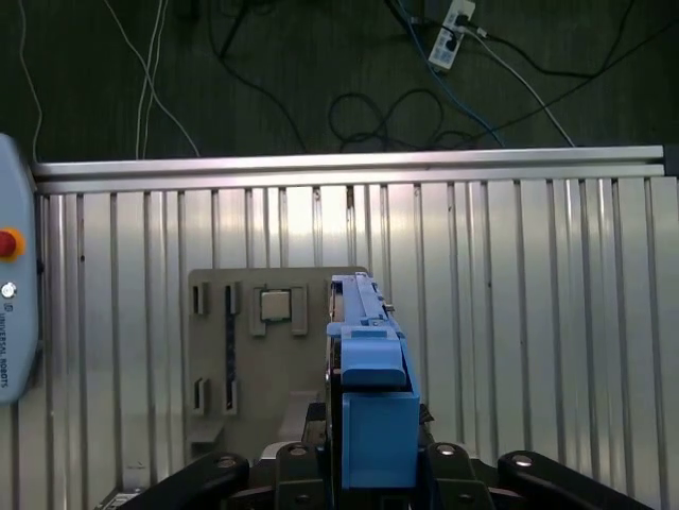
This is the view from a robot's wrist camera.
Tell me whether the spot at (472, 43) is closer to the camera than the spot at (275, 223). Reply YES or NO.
NO
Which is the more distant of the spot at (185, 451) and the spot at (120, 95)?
spot at (120, 95)
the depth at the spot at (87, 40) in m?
1.355
